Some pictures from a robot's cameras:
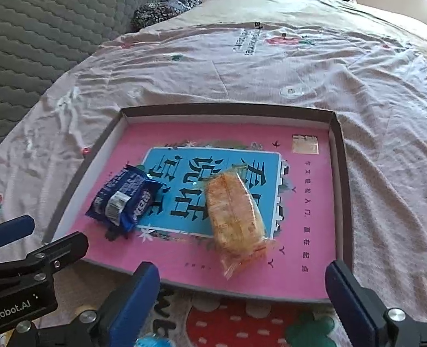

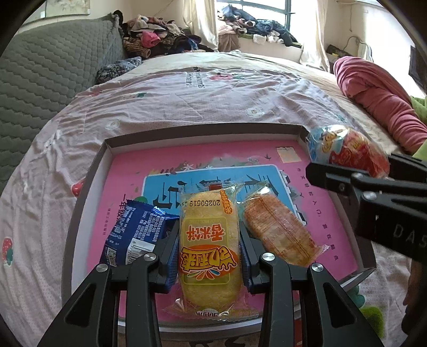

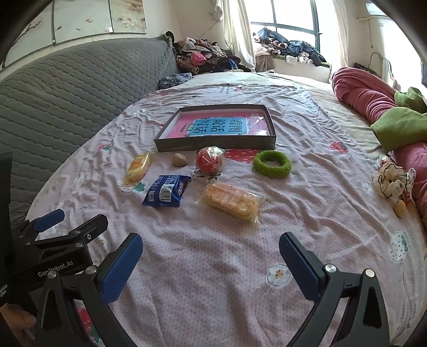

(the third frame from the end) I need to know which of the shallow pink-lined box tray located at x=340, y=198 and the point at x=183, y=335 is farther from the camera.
shallow pink-lined box tray located at x=340, y=198
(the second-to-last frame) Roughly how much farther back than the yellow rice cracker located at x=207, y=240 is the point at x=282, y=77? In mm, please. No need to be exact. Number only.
405
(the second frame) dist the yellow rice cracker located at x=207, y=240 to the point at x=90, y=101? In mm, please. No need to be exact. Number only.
577
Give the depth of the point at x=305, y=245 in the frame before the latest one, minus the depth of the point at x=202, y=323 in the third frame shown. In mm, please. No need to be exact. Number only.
-21
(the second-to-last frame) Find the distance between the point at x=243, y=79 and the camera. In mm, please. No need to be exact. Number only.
435
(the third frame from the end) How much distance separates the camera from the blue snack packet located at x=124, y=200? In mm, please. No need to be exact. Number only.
244
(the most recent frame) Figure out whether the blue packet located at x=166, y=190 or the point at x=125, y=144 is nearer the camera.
blue packet located at x=166, y=190
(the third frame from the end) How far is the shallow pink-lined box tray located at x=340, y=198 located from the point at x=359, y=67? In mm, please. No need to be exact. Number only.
331
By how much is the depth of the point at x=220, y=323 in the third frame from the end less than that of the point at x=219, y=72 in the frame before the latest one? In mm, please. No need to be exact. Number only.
307
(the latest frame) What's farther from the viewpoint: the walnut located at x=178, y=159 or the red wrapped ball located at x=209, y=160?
walnut
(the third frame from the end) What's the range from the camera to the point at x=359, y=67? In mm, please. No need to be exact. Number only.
395
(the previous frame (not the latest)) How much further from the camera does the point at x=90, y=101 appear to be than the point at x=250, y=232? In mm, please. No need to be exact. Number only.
253
